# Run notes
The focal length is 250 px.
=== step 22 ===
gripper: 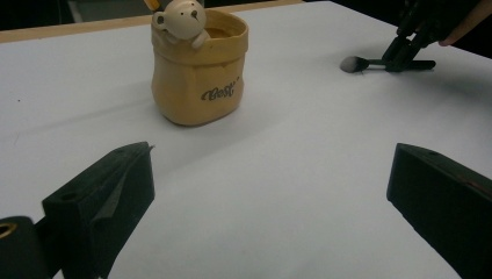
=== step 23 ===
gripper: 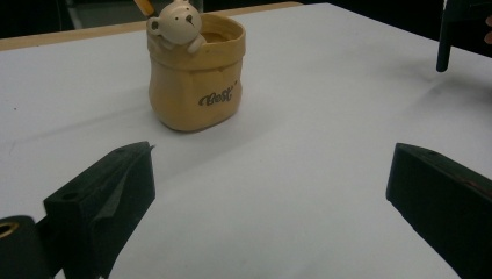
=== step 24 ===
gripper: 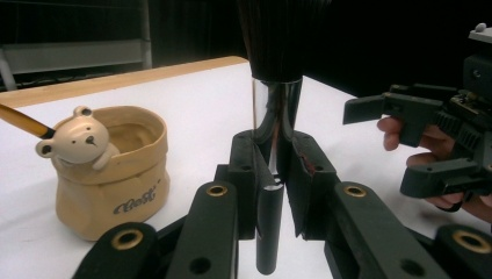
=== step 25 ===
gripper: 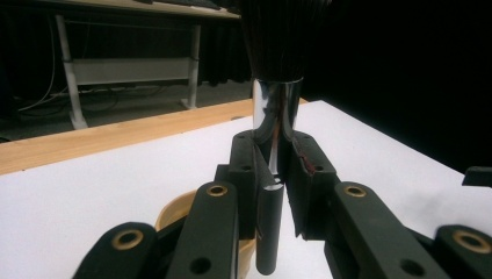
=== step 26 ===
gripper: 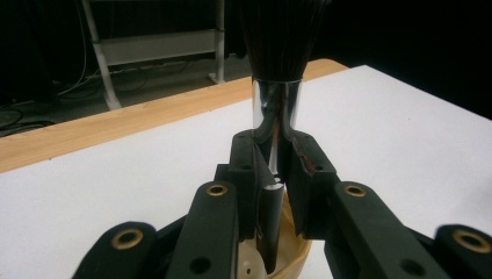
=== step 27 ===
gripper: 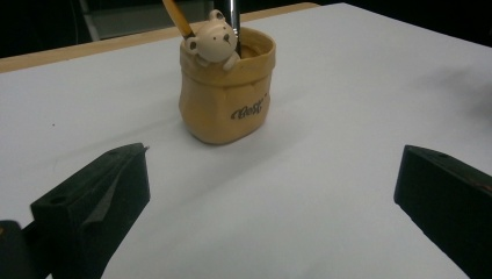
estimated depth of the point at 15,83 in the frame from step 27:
27.7cm
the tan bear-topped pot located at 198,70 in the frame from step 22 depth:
18.9cm
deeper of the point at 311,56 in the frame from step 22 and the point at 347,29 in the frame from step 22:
The point at 347,29 in the frame from step 22
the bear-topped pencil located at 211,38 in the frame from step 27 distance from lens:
15.6cm
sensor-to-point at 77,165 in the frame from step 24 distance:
15.0cm
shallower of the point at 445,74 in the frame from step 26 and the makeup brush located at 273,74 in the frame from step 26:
The makeup brush located at 273,74 in the frame from step 26
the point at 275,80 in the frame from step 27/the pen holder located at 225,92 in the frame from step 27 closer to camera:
The pen holder located at 225,92 in the frame from step 27
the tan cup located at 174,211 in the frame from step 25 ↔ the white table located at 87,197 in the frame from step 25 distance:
14.3cm
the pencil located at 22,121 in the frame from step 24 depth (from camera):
12.4cm
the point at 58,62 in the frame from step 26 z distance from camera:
137.9cm
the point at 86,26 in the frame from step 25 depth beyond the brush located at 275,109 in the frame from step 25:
125.2cm
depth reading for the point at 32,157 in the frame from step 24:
25.0cm
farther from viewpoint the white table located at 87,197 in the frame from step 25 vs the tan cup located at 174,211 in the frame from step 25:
The white table
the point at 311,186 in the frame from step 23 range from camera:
19.1cm
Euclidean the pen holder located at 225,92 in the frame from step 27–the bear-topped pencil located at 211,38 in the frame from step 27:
4.3cm
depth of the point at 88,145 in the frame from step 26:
31.5cm
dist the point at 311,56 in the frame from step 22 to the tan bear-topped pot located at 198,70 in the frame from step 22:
22.9cm
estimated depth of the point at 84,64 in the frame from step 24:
148.4cm
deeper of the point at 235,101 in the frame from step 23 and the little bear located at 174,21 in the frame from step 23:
The point at 235,101 in the frame from step 23
